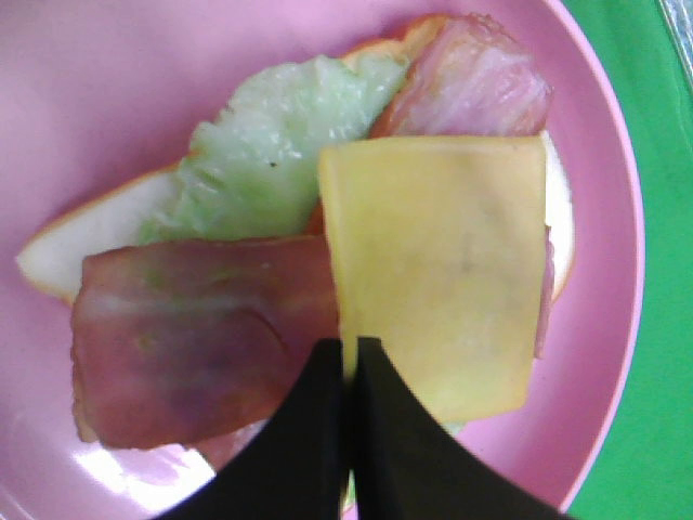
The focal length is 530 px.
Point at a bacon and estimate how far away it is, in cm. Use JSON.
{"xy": [196, 333], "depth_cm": 11.0}
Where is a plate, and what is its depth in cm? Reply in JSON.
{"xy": [109, 83], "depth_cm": 13.1}
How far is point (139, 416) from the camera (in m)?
0.108
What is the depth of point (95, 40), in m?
0.127
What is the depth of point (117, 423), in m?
0.107
